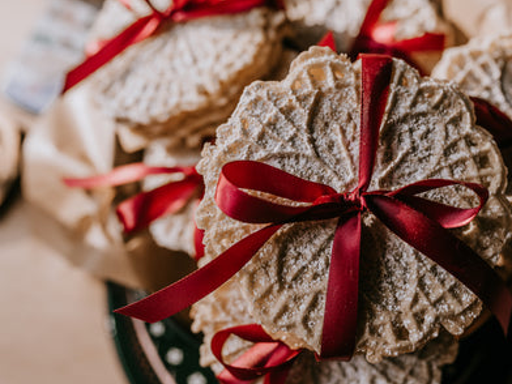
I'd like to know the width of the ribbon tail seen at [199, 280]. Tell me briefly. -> The ribbon tail seen at [199, 280]: about 0.9 centimeters.
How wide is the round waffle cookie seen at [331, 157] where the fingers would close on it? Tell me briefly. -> Probably around 11.4 centimeters.
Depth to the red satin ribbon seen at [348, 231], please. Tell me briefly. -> 28.5 centimeters from the camera.
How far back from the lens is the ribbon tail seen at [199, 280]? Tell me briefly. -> About 28.9 centimeters from the camera.
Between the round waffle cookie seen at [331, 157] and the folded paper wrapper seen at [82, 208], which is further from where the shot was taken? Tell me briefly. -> Farther: the folded paper wrapper
